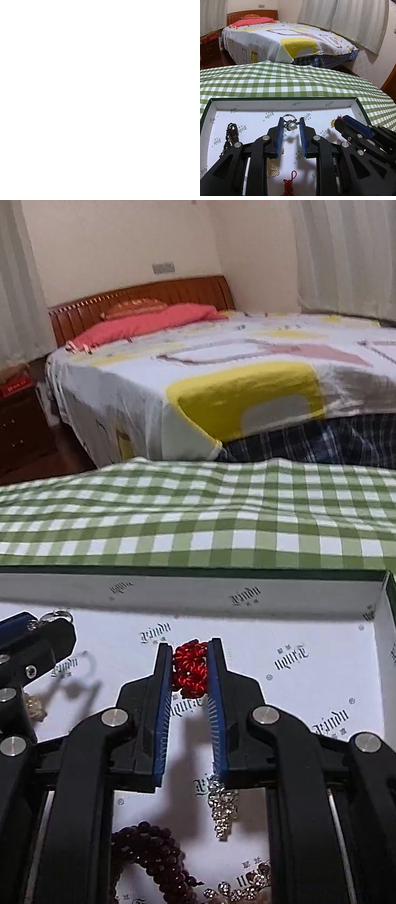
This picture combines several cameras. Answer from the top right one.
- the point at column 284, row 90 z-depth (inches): 8.4
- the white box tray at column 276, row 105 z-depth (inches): 6.6
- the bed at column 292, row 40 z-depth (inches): 13.0
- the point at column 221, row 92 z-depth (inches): 7.0
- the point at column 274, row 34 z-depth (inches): 15.2
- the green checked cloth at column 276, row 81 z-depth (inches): 8.9
